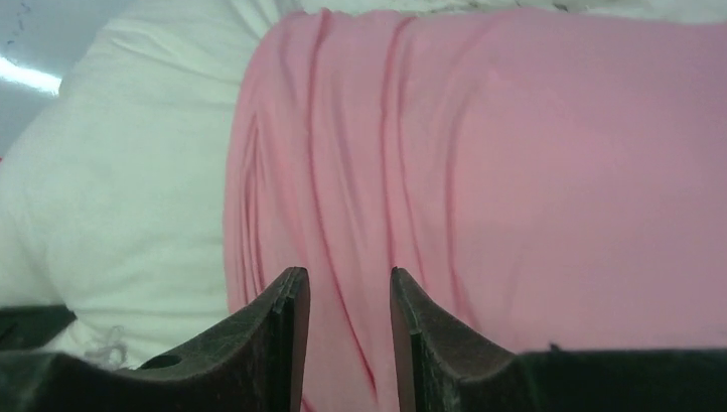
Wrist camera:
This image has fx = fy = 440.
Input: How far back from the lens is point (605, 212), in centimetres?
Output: About 21.8cm from the camera.
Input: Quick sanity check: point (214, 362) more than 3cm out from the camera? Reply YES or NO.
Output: YES
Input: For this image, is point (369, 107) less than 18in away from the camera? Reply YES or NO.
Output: YES
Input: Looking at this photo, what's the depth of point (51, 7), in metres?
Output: It's 0.536m away.
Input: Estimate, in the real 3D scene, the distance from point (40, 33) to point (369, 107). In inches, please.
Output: approx 20.0in
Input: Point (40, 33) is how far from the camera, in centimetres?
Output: Looks like 53.1cm.
